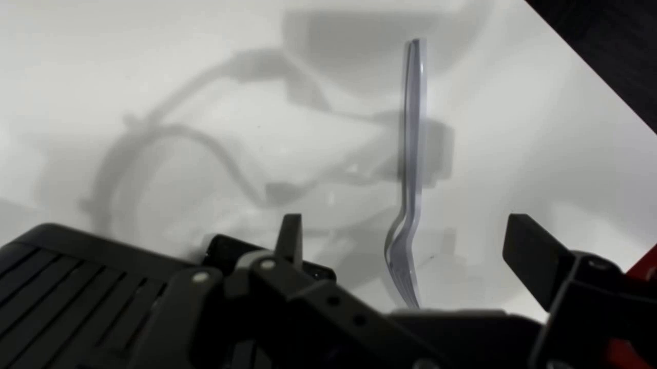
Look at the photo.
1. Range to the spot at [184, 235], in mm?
216 mm
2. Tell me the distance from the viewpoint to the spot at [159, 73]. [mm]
187 mm
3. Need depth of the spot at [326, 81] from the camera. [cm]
19.5 cm
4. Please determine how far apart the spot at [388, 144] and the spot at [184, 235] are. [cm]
12.7 cm
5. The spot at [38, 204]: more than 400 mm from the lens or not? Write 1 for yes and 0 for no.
0
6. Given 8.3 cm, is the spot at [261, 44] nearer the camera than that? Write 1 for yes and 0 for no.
0
